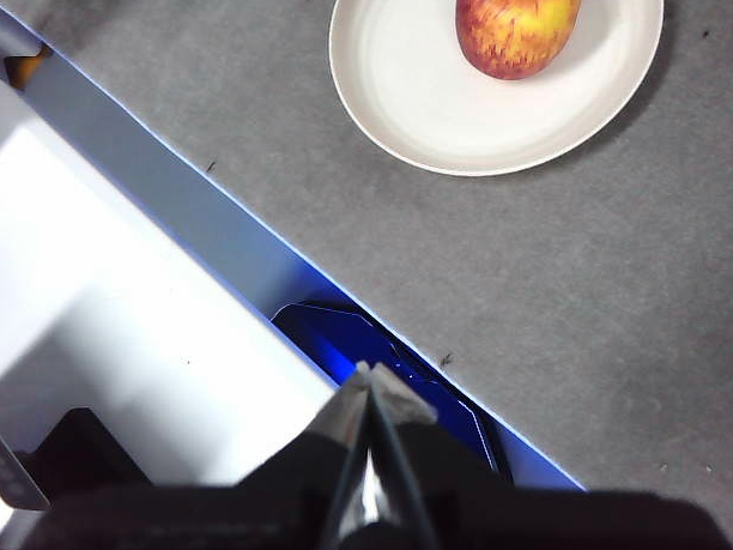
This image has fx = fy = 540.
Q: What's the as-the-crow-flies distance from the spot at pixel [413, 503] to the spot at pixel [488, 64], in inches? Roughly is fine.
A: approx. 12 inches
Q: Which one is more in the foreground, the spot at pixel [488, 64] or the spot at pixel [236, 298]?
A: the spot at pixel [488, 64]
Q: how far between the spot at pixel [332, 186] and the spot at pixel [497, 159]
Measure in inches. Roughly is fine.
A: approx. 4 inches
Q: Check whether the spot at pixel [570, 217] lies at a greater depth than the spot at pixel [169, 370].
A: no
